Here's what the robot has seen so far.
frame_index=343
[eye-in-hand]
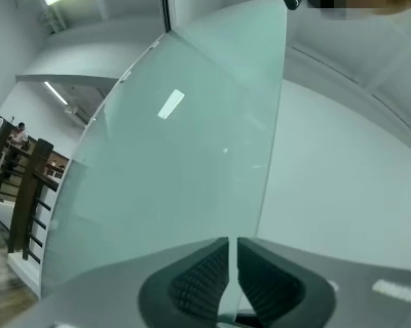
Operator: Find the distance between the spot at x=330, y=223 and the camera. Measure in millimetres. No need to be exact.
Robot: 608 mm.
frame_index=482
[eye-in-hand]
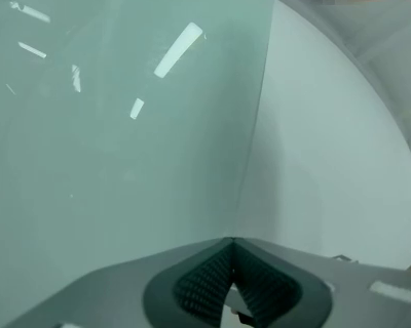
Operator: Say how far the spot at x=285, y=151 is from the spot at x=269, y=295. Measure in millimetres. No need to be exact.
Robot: 337 mm.
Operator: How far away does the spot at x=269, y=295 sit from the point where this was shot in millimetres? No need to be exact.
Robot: 63 mm.
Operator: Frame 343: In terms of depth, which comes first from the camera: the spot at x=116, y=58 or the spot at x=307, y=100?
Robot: The spot at x=307, y=100.
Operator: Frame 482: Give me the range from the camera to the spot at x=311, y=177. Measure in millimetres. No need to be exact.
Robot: 332 mm.
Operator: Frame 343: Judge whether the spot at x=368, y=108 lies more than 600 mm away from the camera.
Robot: Yes.
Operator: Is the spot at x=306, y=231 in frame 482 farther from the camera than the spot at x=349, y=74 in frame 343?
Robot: No.
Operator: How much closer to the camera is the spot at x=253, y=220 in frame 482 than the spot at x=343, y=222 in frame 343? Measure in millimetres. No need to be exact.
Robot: 295 mm.
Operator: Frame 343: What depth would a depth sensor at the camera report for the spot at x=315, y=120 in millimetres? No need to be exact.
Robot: 804 mm.
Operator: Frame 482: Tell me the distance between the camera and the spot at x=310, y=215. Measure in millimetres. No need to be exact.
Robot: 309 mm.
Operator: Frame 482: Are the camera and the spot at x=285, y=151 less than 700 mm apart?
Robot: Yes.
